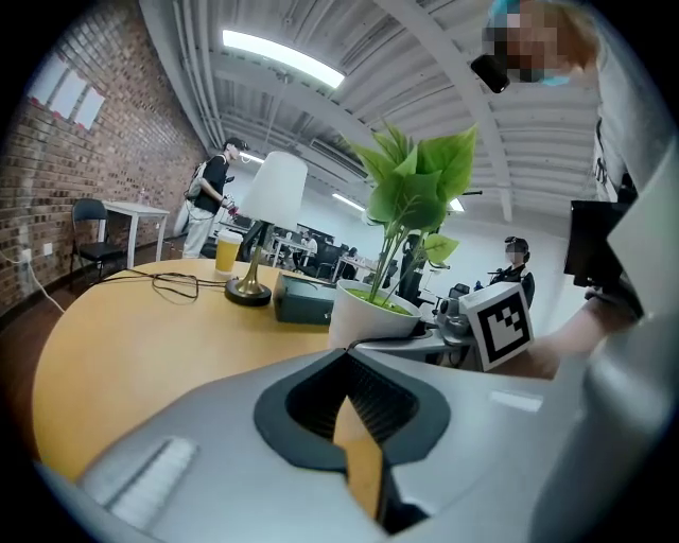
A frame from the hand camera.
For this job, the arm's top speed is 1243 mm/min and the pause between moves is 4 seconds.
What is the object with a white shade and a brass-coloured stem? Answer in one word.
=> Lamp
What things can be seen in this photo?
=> A round table holds a lamp, a yellow cup, a dark box, a black cable and a leafy potted plant, with people, chairs and desks around it.
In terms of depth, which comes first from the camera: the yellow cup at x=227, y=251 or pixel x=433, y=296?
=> The yellow cup at x=227, y=251, it seems.
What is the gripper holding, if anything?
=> Nothing, it looks empty.
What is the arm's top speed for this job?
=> 1243 mm/min
